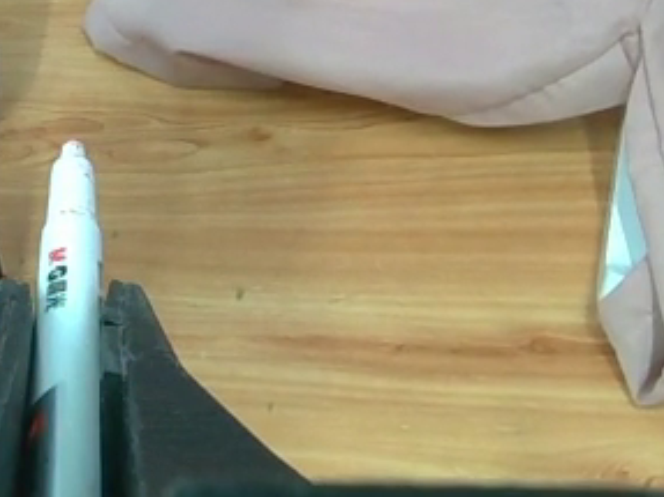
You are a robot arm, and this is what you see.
Q: Based on this photo, what's the distance between the surface at column 426, row 421 and the surface at column 28, row 241?
A: 19.5 centimetres
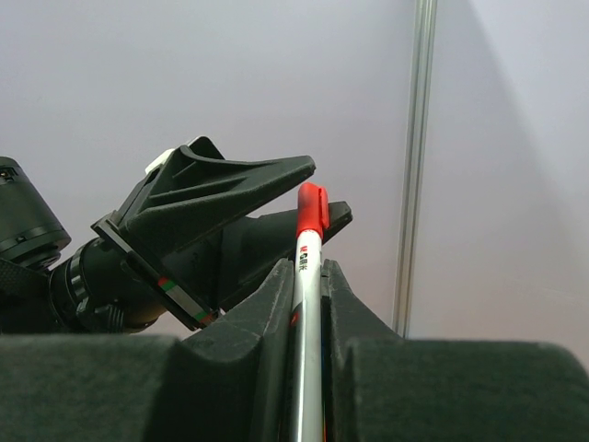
Q: Based on this photo, what's the distance between the surface at column 8, row 315 and the surface at column 282, row 80?
A: 59.1 centimetres
